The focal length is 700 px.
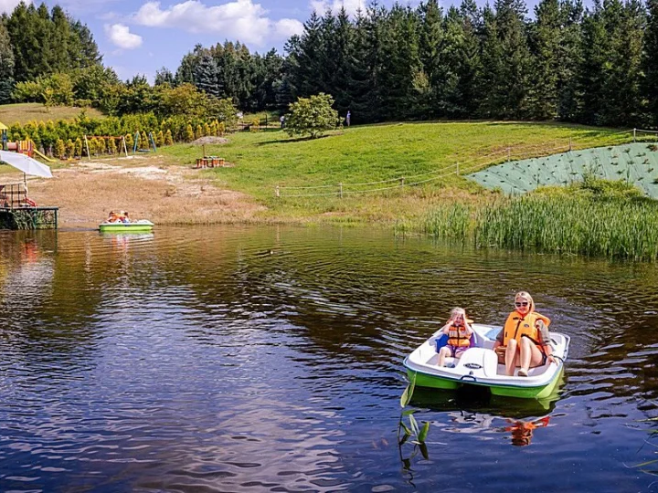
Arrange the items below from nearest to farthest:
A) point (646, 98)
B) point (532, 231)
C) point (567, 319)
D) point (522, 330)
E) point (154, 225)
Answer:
point (522, 330)
point (567, 319)
point (532, 231)
point (154, 225)
point (646, 98)

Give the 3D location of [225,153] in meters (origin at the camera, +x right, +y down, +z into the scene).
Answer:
(-7.60, -6.80, 51.53)

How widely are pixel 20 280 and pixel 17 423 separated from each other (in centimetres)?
1080

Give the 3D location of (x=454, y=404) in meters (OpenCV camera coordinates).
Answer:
(1.65, 2.08, 9.21)

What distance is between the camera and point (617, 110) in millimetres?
52509

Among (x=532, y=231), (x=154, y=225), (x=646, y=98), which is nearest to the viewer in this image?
(x=532, y=231)

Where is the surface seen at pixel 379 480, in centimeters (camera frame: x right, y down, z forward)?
(51, 237, 712)

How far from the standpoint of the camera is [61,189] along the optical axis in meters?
38.7

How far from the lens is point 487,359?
973 centimetres

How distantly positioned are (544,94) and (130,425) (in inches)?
2294

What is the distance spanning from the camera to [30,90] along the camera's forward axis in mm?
79257

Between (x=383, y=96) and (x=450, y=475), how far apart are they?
6930cm

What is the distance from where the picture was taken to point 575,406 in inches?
358

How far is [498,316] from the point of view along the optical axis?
556 inches

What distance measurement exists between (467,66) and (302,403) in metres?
61.8

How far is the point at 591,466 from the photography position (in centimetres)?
742

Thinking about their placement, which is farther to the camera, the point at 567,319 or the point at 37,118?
the point at 37,118

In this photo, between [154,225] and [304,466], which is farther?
[154,225]

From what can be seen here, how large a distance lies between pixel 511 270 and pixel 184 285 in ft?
29.1

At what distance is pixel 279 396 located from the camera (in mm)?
9628

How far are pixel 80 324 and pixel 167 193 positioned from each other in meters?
26.3

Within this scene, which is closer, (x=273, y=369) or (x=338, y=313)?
(x=273, y=369)

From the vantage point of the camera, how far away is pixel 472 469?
737 cm
